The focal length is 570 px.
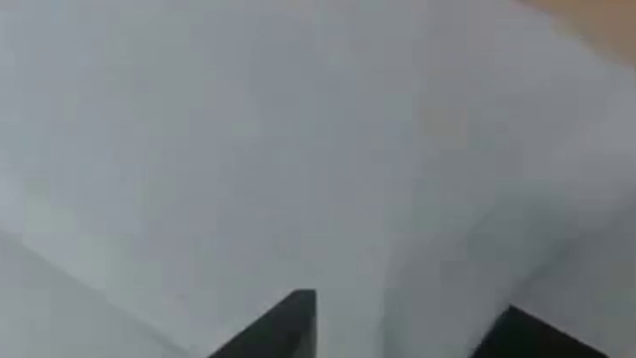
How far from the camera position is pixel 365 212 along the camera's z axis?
125 millimetres

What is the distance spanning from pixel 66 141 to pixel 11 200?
2.2 cm

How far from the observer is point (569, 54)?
11.7 centimetres

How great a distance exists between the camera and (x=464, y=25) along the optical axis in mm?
120

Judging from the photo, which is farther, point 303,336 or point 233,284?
point 233,284

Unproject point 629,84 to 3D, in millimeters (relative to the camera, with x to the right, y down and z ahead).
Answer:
(64, -19, 115)

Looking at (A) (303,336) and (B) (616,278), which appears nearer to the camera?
(A) (303,336)

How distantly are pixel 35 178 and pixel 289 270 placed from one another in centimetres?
6.6

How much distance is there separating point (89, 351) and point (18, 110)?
0.202 ft

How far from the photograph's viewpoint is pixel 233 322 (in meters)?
0.13

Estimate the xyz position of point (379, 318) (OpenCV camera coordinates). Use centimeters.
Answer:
(1.4, 3.2, 12.5)

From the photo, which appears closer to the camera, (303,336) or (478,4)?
(303,336)

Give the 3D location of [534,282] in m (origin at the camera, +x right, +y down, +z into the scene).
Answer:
(0.047, 0.022, 0.119)

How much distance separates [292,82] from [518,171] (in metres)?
0.05

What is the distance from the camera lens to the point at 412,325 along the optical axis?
0.12 m

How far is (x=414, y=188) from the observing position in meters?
0.12

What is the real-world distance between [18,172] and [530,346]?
12.4cm

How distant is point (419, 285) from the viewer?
12.4 centimetres

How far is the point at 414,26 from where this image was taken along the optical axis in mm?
122

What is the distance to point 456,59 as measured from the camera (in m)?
0.12
